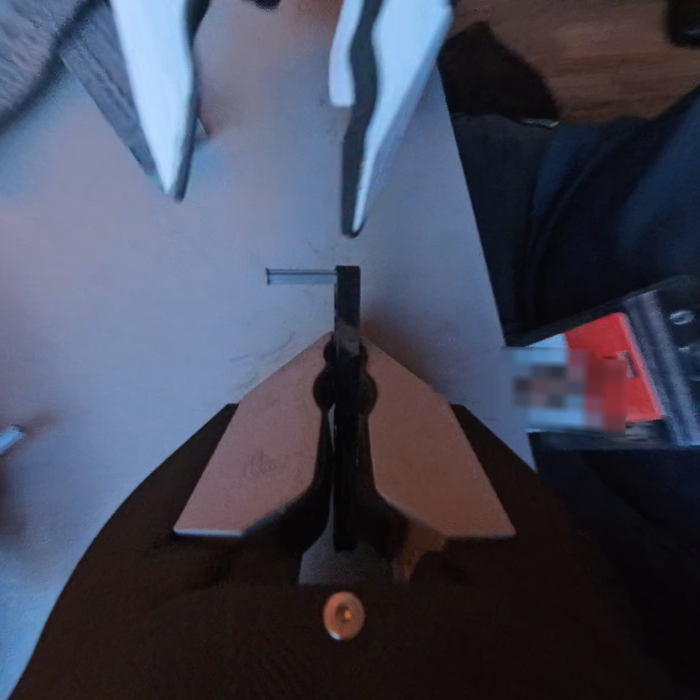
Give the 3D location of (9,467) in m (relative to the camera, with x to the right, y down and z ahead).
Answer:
(-0.139, 0.049, 0.139)

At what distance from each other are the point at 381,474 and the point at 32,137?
0.25 meters

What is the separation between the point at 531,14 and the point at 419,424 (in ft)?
5.43

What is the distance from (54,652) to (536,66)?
154.5cm

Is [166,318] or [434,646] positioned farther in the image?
[166,318]

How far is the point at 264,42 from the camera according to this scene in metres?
0.21

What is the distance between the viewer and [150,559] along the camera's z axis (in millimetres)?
58

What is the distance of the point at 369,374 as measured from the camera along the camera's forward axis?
0.352 ft

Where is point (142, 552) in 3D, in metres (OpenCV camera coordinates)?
(-0.036, 0.036, 0.058)

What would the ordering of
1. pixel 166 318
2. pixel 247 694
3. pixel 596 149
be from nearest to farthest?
1. pixel 247 694
2. pixel 166 318
3. pixel 596 149

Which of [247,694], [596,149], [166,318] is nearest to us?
[247,694]

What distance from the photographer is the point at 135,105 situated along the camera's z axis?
0.567ft

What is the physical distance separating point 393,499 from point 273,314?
4.44 inches

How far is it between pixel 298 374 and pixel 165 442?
7.8 centimetres

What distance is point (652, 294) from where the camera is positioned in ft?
0.51

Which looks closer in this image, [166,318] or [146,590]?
[146,590]

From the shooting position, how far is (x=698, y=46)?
0.955 ft

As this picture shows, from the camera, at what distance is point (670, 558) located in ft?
0.66

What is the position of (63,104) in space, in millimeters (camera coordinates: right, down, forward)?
(-156, -131, 197)

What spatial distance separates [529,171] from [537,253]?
0.07 metres

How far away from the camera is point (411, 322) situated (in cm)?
16.1

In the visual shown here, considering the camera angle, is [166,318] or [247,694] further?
[166,318]

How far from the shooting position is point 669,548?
20.2 centimetres
